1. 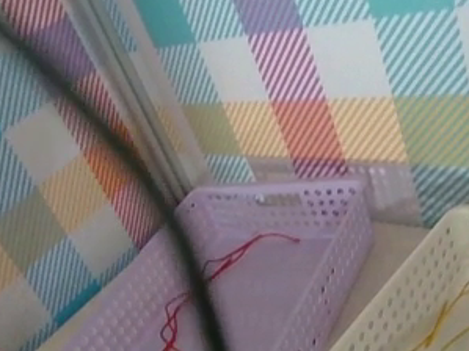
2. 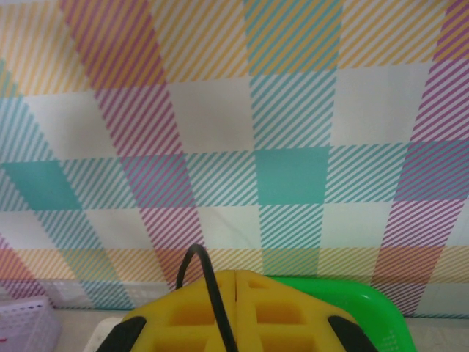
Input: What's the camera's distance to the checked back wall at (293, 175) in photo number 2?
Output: About 36.2cm
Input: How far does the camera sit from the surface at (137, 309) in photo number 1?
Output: About 73.2cm
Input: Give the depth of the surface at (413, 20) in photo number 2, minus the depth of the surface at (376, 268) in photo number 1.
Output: -44.3cm
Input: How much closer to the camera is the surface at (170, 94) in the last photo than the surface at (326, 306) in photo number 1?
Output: 30.5cm
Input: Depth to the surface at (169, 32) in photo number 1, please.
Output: About 84.1cm
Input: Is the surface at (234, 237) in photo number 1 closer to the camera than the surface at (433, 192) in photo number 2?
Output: No
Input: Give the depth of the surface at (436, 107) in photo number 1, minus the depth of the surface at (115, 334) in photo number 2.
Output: 58.7cm
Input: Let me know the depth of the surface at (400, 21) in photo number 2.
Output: About 25.5cm
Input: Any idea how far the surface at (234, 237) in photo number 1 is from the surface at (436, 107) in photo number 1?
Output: About 33.1cm
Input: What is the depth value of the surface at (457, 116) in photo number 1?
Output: About 63.7cm
